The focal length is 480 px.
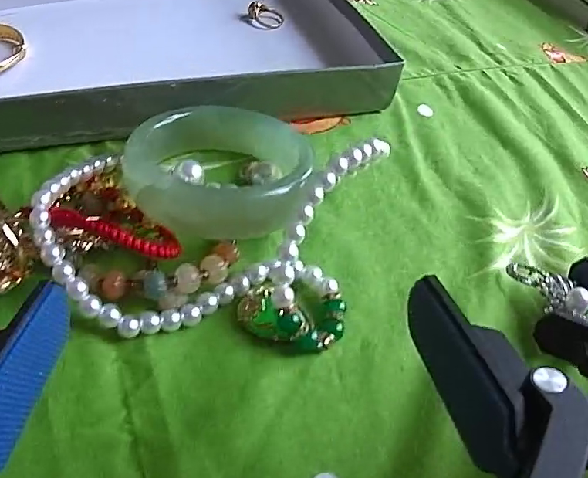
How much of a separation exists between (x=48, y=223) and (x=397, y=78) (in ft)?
0.61

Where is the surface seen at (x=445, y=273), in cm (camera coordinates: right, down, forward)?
(6.4, 1.6, 19.6)

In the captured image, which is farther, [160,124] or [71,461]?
[160,124]

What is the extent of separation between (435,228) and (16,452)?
0.19 meters

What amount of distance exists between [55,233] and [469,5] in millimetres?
410

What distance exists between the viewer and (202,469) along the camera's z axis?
0.13m

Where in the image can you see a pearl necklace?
[164, 315]

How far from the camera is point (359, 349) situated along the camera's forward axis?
168mm

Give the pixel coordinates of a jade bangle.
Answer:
[218, 172]

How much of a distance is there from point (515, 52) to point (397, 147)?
0.19 metres

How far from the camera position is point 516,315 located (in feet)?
0.61

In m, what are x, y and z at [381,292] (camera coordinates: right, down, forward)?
(0.034, 0.021, 0.185)

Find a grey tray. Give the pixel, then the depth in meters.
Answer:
(118, 106), 0.199 meters

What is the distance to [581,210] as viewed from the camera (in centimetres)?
23.5

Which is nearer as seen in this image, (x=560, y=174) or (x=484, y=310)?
(x=484, y=310)

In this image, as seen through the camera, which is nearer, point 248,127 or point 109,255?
point 109,255

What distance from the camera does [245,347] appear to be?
0.16m

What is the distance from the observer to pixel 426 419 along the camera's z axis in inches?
6.10

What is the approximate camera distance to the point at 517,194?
0.764 feet

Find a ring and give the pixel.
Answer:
(265,15)

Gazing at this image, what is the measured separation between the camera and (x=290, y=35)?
0.957 ft
